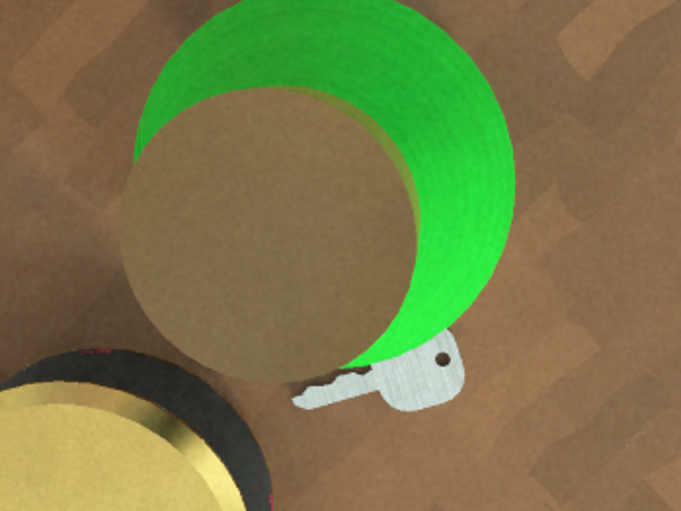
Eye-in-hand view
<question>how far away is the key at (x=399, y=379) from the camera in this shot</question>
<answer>Its depth is about 245 mm.</answer>
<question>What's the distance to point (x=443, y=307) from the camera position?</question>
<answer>I'd estimate 133 mm.</answer>
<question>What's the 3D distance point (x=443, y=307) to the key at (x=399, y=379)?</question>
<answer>Approximately 115 mm.</answer>
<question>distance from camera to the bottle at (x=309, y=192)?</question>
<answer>Around 95 mm.</answer>
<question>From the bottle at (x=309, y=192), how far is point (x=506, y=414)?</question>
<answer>It's about 166 mm.</answer>
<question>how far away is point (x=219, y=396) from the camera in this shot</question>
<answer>248 mm from the camera.</answer>
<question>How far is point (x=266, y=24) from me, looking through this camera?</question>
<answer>126 mm.</answer>
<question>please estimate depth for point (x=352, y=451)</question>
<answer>254 mm.</answer>
